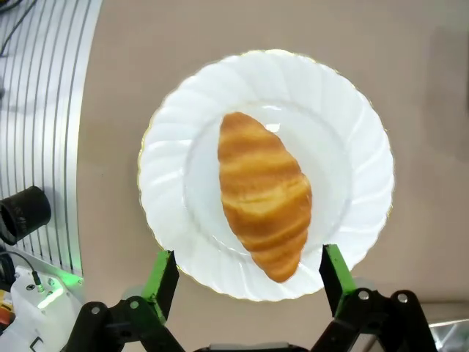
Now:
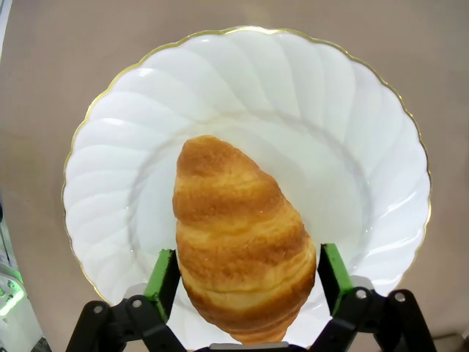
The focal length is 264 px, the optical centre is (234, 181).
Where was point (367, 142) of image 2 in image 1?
[336, 114]
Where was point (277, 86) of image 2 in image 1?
[275, 84]
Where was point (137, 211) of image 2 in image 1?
[190, 168]
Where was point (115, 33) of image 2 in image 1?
[176, 56]
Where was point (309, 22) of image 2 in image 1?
[293, 45]
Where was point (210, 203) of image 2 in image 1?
[240, 147]
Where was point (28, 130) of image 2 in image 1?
[109, 119]
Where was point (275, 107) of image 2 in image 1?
[275, 96]
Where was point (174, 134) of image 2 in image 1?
[216, 115]
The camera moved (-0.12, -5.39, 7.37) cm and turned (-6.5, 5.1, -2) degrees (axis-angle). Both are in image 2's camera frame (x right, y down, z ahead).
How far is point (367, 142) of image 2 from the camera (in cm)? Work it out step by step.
Same point in image 1: (336, 114)
Lens distortion: too large to triangulate
Depth ≈ 12.1 cm
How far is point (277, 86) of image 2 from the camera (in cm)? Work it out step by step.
Same point in image 1: (275, 84)
Lens distortion: too large to triangulate
Depth ≈ 11.1 cm
